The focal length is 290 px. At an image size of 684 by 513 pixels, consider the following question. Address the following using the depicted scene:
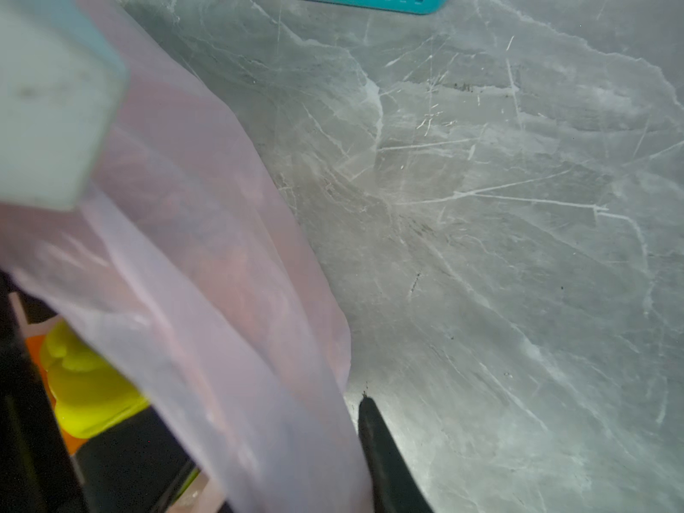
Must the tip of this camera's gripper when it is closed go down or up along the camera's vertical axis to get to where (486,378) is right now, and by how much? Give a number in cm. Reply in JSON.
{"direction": "down", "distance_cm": 2.5}

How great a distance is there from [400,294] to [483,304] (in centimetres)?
5.5

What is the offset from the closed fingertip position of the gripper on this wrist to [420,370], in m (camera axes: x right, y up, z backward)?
(0.057, -0.022, -0.099)

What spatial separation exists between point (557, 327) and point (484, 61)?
0.595 ft

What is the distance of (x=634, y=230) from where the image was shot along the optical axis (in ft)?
0.659

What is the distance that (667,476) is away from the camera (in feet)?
0.614

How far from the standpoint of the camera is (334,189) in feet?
0.676

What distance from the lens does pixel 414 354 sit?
195mm

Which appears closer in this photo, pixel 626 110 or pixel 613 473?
pixel 613 473

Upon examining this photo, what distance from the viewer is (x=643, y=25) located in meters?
0.214

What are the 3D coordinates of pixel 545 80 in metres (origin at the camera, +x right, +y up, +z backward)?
(0.145, 0.119, -0.212)

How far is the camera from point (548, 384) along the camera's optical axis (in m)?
0.193

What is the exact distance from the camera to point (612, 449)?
7.43 inches

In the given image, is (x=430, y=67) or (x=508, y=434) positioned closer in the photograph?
(x=508, y=434)

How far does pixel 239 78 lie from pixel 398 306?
200 millimetres

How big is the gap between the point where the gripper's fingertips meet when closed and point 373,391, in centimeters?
10.7

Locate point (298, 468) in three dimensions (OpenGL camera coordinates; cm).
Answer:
(-1.0, -4.5, -6.6)

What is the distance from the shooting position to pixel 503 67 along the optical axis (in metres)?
0.213

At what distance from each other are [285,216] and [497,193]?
0.487 ft

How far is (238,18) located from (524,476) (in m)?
0.363

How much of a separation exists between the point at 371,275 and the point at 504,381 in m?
0.106

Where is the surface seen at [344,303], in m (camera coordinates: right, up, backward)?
(0.001, -0.030, -0.198)

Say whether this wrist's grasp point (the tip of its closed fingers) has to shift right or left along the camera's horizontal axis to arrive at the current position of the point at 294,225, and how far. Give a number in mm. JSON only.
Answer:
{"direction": "left", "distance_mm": 28}

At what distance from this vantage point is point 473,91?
0.211m

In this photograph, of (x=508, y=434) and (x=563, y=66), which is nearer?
(x=508, y=434)
